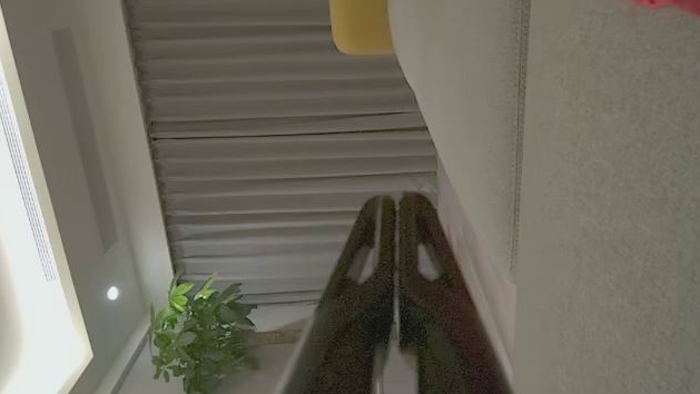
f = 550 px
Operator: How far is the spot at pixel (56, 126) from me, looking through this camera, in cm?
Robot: 335.8 cm.
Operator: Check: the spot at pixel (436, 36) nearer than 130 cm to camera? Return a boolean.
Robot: true
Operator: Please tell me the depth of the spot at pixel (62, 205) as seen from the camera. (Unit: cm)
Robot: Estimated at 343.2 cm.
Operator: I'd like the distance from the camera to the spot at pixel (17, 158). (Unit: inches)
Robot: The camera is 120.3 in from the spot at pixel (17, 158).
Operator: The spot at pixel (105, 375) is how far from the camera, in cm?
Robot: The depth is 378.7 cm.
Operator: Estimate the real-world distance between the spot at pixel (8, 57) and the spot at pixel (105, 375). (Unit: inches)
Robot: They're about 82.5 in apart.
